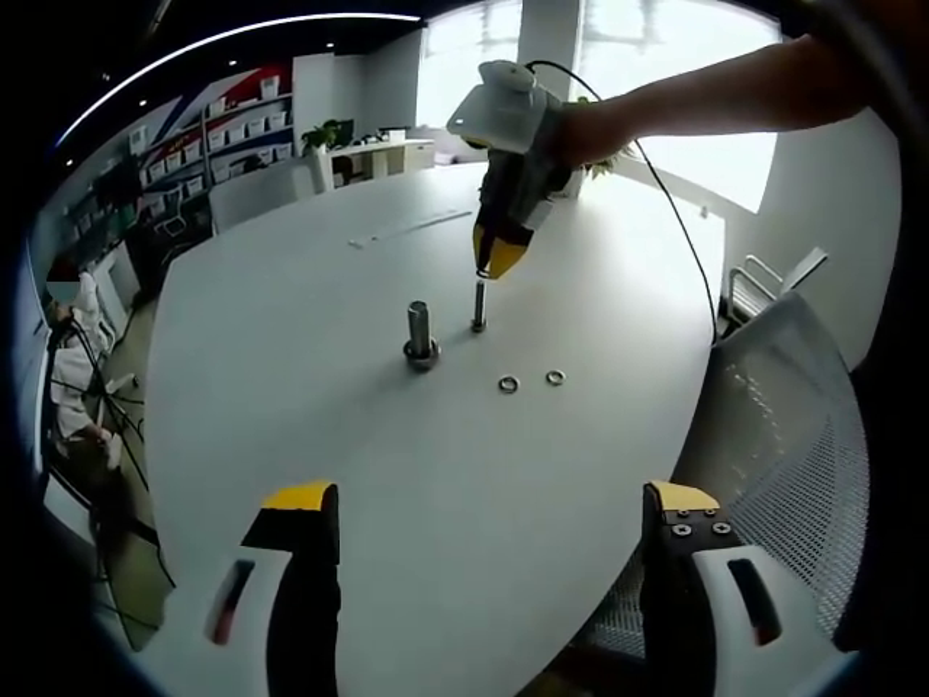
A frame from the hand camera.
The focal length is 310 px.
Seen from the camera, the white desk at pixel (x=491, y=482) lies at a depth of 221 mm.
